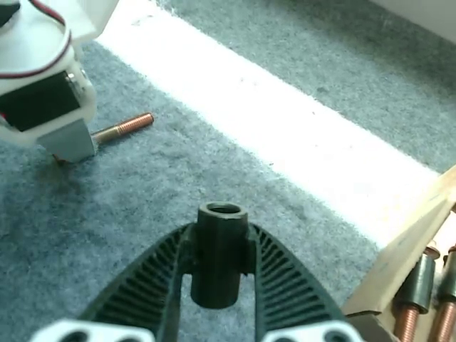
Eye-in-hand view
How wide must the gripper open to fit around the sleeve? (in metres) 0.020 metres
So how far away from us is the sleeve in this picture? (in metres) 0.121 metres
Need the sleeve's length. (in metres) 0.043 metres
